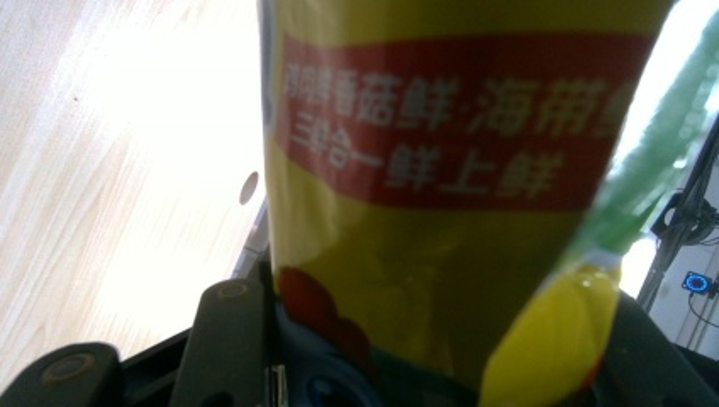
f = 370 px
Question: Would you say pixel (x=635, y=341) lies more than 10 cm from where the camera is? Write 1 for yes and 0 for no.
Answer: 0

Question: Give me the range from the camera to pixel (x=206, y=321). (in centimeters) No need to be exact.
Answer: I'd say 7 cm.

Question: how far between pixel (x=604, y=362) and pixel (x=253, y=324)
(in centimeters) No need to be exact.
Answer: roughly 6 cm

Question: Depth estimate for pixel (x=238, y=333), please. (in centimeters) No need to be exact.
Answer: That's 7 cm.

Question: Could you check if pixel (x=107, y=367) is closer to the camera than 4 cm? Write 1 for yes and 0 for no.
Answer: 0

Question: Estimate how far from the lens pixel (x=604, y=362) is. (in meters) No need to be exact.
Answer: Around 0.06 m.

